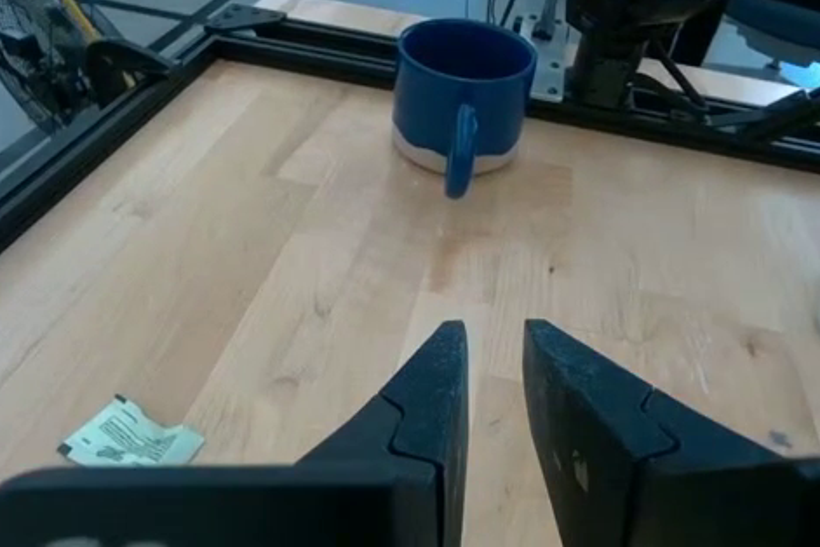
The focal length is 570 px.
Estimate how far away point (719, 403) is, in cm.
31.5
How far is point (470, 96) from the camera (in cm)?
38.2
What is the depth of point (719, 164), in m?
0.492
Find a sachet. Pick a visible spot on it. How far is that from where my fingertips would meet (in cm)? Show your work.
Where the fingertips would meet: at (490, 337), depth ≈ 11.0 cm
Sachet: at (133, 432), depth ≈ 26.7 cm
Ahead = object depth - fingertip depth = 26.7 - 11.0 = 15.7 cm
Right of the fingertips ≈ -15.6 cm
Down from the fingertips ≈ 7.3 cm
Total distance = √(ahead² + right² + down²) = √(15.7² + (-15.6)² + 7.3²) = 23.3 cm
